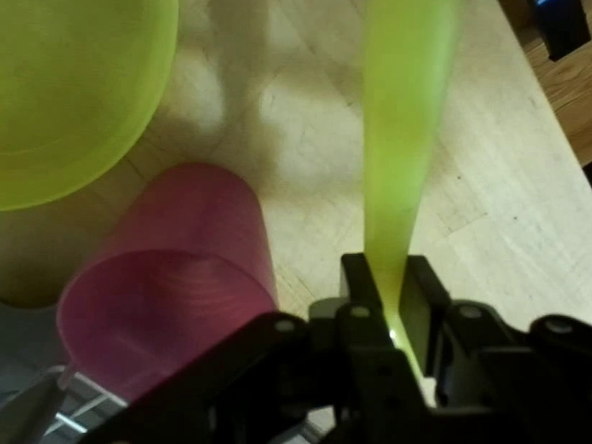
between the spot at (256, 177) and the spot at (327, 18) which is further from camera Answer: spot at (256, 177)
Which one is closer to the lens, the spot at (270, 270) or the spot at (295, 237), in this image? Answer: spot at (270, 270)
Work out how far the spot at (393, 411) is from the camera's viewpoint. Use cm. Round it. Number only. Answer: 9
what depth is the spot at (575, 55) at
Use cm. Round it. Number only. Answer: 109
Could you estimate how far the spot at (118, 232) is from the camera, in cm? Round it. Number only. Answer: 18
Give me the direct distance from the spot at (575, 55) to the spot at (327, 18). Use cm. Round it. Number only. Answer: 107
